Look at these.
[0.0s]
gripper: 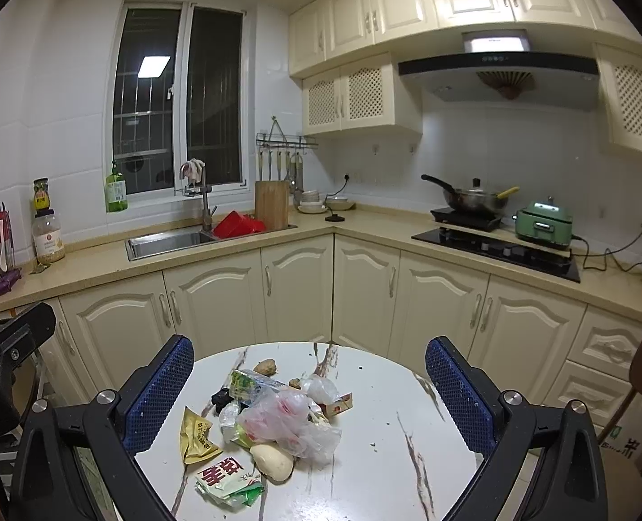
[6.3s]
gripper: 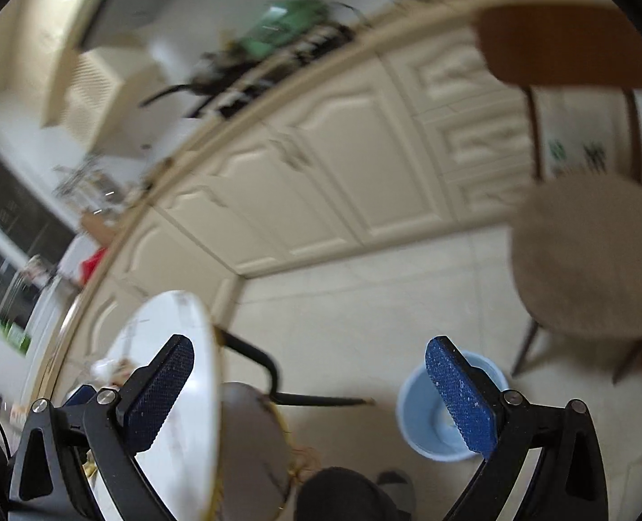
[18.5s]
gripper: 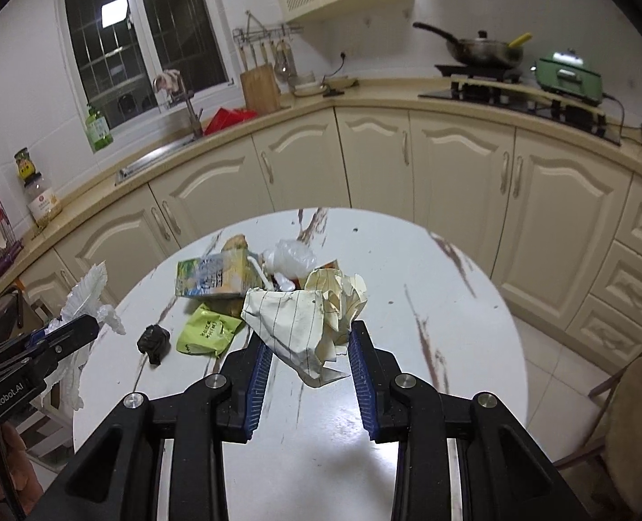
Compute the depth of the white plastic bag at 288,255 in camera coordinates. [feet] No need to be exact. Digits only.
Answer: 1
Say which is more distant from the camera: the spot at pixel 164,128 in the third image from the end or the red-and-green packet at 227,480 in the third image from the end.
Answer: spot at pixel 164,128 in the third image from the end
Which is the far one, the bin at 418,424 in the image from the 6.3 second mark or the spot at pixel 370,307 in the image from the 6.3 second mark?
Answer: spot at pixel 370,307 in the image from the 6.3 second mark
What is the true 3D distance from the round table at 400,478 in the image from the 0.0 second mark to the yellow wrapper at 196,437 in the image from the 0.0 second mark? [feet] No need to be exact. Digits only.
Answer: 1
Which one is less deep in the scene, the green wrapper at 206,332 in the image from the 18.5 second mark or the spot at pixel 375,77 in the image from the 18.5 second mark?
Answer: green wrapper at 206,332 in the image from the 18.5 second mark
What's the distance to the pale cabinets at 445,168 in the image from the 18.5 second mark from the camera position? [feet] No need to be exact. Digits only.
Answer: 3
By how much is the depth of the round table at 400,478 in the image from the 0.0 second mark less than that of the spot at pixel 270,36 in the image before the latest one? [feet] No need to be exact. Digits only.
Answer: 1
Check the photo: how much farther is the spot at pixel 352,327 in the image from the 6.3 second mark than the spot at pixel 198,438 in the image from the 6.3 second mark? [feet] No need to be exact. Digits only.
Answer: 3
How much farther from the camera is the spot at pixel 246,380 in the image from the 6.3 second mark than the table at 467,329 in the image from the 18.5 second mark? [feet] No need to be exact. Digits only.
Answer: 3
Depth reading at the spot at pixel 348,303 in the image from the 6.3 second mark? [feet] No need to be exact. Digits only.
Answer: 4
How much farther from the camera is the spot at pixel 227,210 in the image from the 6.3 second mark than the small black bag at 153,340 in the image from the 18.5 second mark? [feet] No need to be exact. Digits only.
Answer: 3
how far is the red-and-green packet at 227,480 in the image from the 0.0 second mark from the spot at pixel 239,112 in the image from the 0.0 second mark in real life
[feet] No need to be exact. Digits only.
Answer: 6
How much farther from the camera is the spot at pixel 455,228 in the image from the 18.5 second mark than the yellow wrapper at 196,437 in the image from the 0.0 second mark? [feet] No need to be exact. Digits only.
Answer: 2
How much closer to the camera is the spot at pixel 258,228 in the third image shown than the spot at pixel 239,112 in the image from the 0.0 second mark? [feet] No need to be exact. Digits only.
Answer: 4
